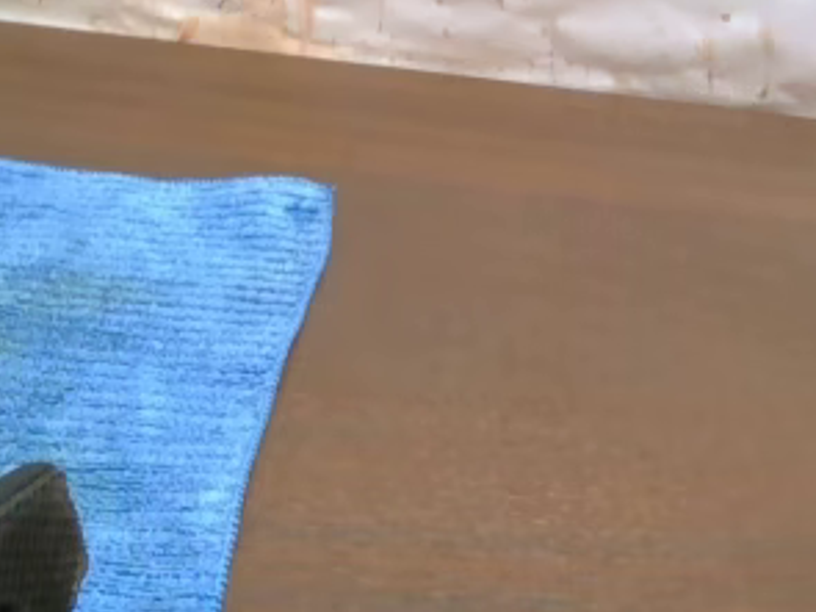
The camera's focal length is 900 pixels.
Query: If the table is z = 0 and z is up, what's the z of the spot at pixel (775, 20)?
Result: Its height is 6.4 cm.
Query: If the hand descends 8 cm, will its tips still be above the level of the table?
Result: yes
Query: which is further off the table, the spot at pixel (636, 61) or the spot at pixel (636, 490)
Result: It's the spot at pixel (636, 61).
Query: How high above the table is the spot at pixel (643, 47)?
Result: Its height is 3.3 cm.
